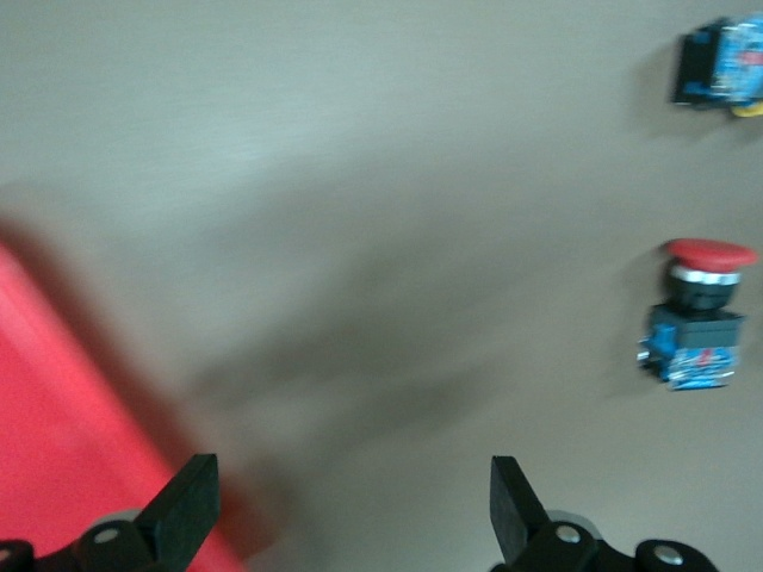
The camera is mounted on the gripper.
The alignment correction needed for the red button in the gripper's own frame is 0.172 metres right and 0.074 metres up.
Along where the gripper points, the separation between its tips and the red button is 0.076 metres.
